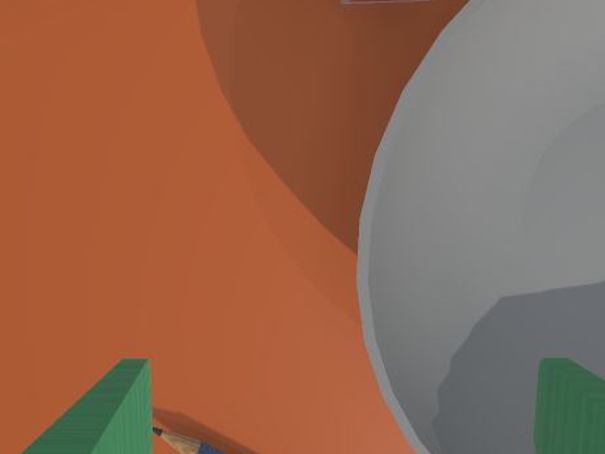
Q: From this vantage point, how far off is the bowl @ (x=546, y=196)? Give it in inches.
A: 9.3 in
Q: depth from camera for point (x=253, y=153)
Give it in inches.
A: 9.3 in
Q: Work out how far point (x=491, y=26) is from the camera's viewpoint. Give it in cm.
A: 19.7 cm
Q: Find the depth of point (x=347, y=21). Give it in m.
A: 0.224 m
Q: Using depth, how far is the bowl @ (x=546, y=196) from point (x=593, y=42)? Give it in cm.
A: 4.9 cm
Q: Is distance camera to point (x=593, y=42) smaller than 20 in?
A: yes
